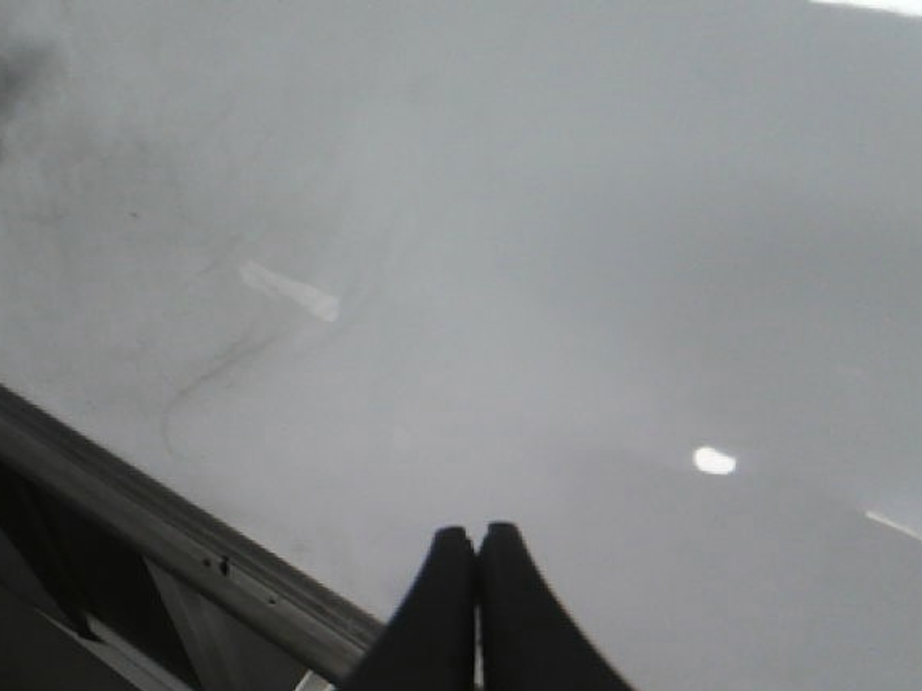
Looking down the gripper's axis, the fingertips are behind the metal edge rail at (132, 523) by 10.2 cm.
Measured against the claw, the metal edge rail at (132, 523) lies left.
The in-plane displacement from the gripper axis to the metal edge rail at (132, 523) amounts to 9.9 cm left and 5.1 cm down.
